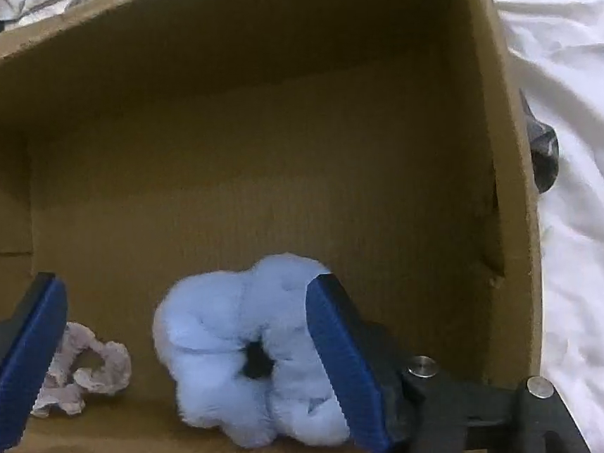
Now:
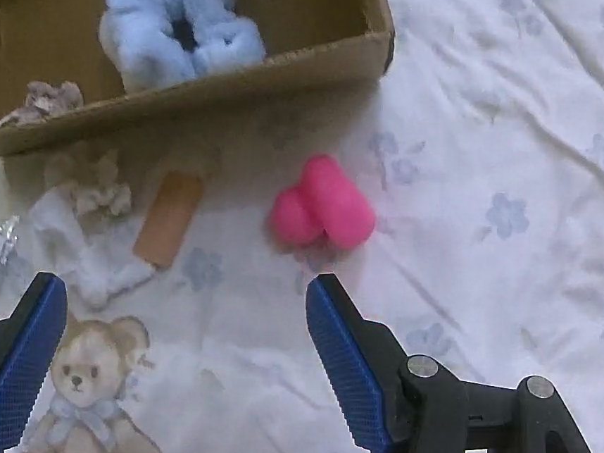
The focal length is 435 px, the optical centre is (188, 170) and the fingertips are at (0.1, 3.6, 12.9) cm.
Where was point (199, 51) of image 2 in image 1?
[277, 406]
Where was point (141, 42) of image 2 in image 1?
[206, 403]
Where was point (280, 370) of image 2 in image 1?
out of view
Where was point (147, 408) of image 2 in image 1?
out of view
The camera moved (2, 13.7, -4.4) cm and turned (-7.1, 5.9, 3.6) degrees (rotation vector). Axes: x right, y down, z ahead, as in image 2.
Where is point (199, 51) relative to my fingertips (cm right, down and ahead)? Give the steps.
Match in image 1: (277, 406)
Lens distortion: too large to triangulate
Estimated depth ≈ 21.6 cm
Right of the camera ≈ 0.5 cm
Down from the camera ≈ -6.1 cm
From the fingertips = (right, down, depth) - fingertips = (0.5, -6.1, 21.6) - (0.1, 3.6, 12.9) = (0.4, -9.7, 8.7) cm
Between the fingers? no
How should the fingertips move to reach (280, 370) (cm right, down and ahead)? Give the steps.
Match in image 1: out of view, so can't triangulate
Estimated depth ≈ 19.1 cm
Right of the camera ≈ 4.4 cm
Down from the camera ≈ 9.6 cm
From the fingertips = (right, down, depth) - fingertips = (4.4, 9.6, 19.1) - (0.1, 3.6, 12.9) = (4.3, 6.0, 6.2) cm
Between the fingers? no
